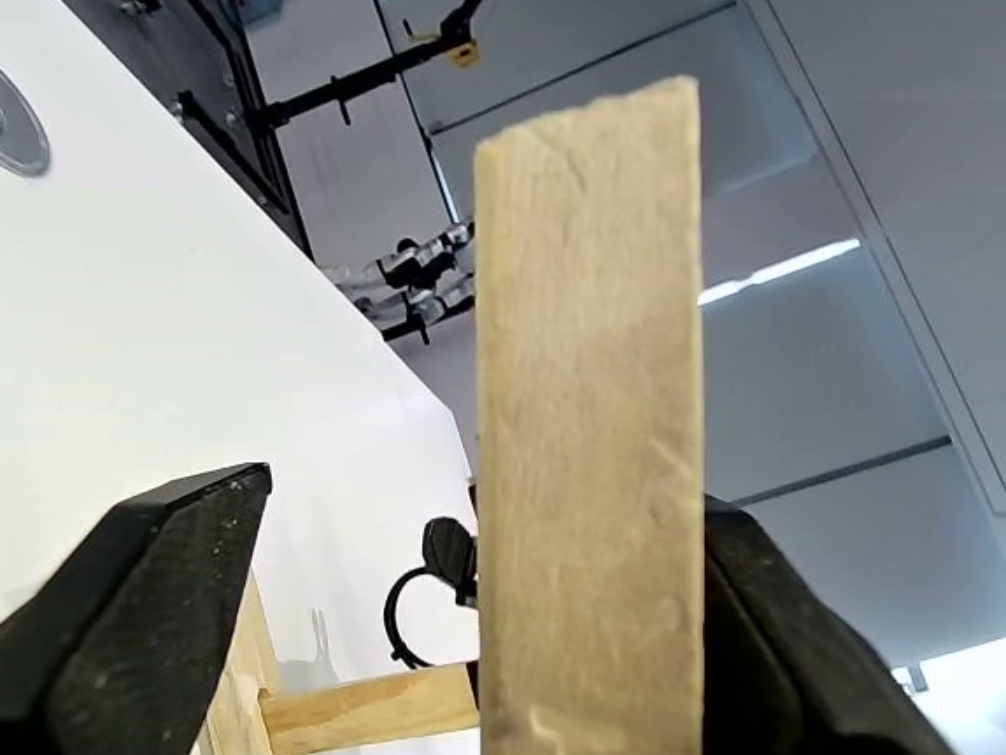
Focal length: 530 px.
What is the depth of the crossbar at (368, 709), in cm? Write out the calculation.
Actual size ≈ 2.9 cm
Opposite edges: (364, 680), (373, 744)
Apparent size = √((373 - 364)² + (744 - 680)²) = 65 px
Distance = focal length × actual size / apparent size = 530 × 2.9 / 65 = 23.6 cm
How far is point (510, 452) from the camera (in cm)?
6.0
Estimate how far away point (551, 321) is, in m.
0.060
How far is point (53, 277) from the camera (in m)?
0.228
